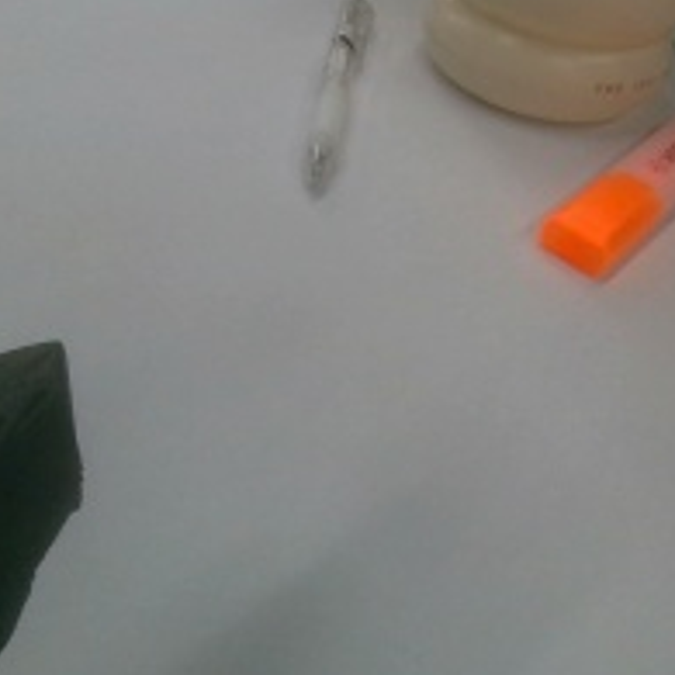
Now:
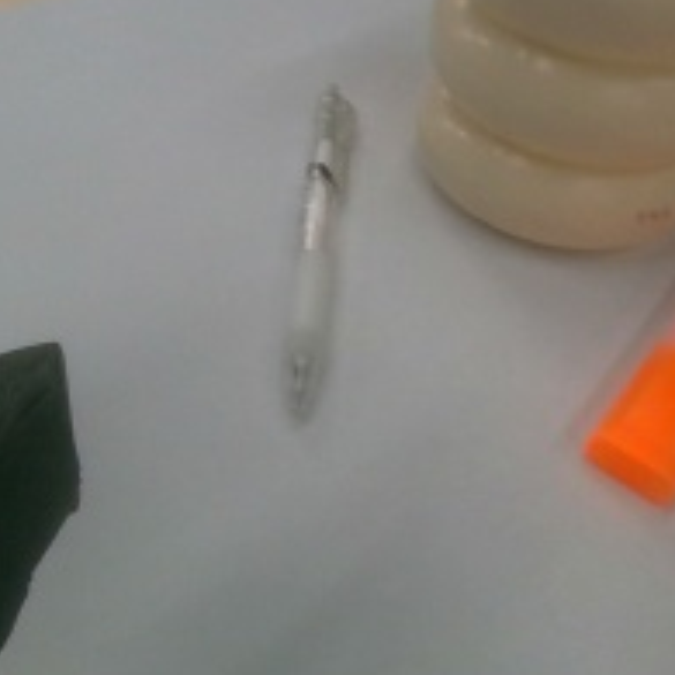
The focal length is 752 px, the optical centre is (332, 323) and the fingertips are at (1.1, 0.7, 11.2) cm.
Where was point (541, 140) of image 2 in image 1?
[526, 15]
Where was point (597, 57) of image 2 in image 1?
out of view
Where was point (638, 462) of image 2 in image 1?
[577, 234]
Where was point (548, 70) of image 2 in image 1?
out of view
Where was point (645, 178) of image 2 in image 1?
[606, 55]
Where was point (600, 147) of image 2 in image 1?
[571, 20]
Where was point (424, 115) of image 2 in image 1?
[431, 13]
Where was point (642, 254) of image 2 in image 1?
[600, 130]
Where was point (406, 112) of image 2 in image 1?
[417, 13]
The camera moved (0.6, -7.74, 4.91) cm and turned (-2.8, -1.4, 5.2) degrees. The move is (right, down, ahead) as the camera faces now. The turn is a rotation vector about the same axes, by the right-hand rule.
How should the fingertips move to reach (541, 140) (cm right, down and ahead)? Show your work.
Match in image 1: (526, 15)
Lens distortion: small
Corrected for the turn = (526, 15) rotated by (2.8, 1.4, -5.2) degrees = (519, -49)
Shift in y = -49 - 140 = -189 px
Pixels from centre = -49 - 323 = -372 px
Depth = (focal length * move down - pixels from centre * move ahead) / shift = (752 * (-7.74) - (-372) * 4.91) / (-189) = (-5820.48 - (-1826.52)) / (-189) = -3993.96 / (-189) = 21.1 cm
Right of the camera = (x - centre x) * depth / focal length = (541 - 332) * 21.1 / 752 = 5.9 cm
Down from the camera = (y - centre y) * depth / focal length = (140 - 323) * 21.1 / 752 = -5.1 cm
From the fingertips = (right, down, depth) - fingertips = (5.9, -5.1, 21.1) - (1.1, 0.7, 11.2) = (4.8, -5.8, 9.9) cm
Is that point where the fingertips would close? no
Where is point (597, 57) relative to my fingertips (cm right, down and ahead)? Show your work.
Match in image 1: out of view, so can't triangulate
Estimated depth ≈ 18.9 cm
Right of the camera = (x - centre x) * depth / focal length = (597 - 332) * 18.9 / 752 = 6.7 cm
Down from the camera = (y - centre y) * depth / focal length = (57 - 323) * 18.9 / 752 = -6.7 cm
From the fingertips = (right, down, depth) - fingertips = (6.7, -6.7, 18.9) - (1.1, 0.7, 11.2) = (5.6, -7.4, 7.7) cm
Is that point where the fingertips would close? no
